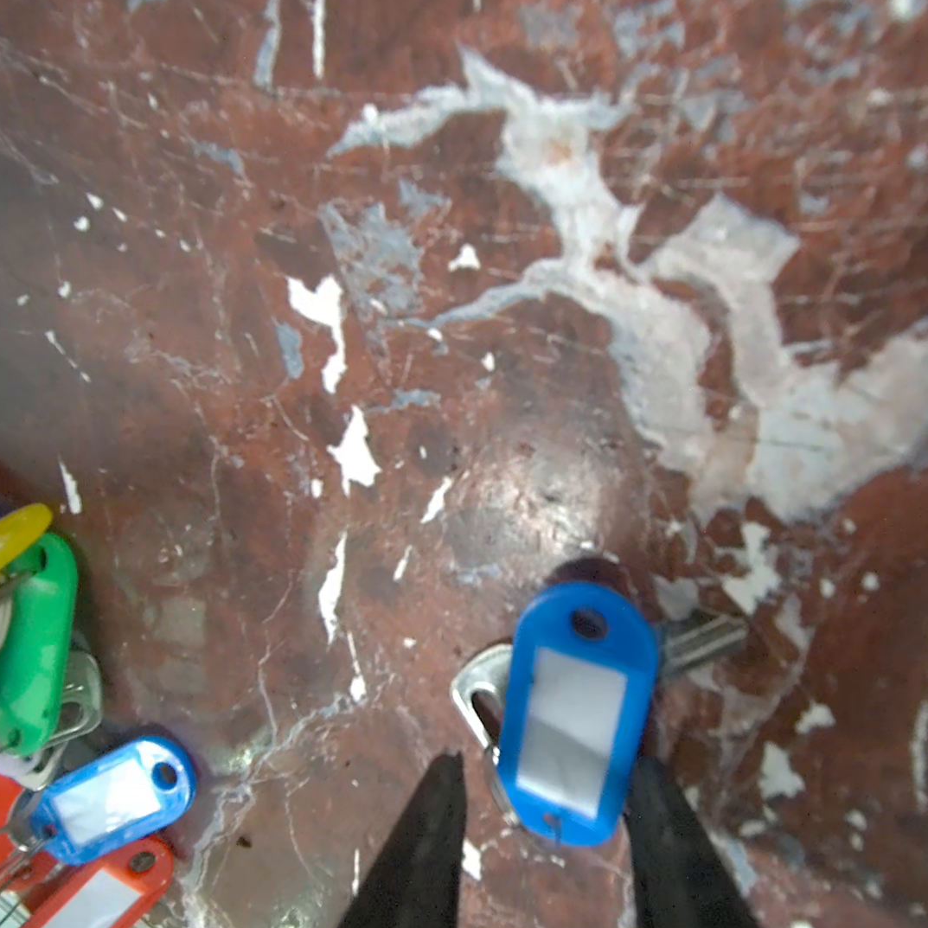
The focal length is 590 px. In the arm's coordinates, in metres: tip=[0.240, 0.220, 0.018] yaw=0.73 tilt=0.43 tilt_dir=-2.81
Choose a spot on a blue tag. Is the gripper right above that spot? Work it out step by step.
Blue tag: at (576, 706)
Where the gripper would land: (533, 783)
Error right in the picture ~ 0.008 m
Error up in the picture ~ 0.018 m
Picture right, in the arm's axes = (cos(yaw), sin(yaw)) = (cos(0.73), sin(0.73)) = (0.745, 0.667)
Picture up, in the arm's axes = (-sin(yaw), cos(yaw)) = (-0.667, 0.745)
Move = error right * picture right + error up * picture up = 0.008 * (0.745, 0.667) + 0.018 * (-0.667, 0.745) = (-0.006, 0.019) m
Goal = tip + move = (0.240, 0.220) + (-0.006, 0.019) = (0.234, 0.239) m
Distance to move = sqrt((-0.006)**2 + 0.019**2) = 0.01992 m
Lined up (within 0.02 m)? 0.01992 < 0.02, so yes
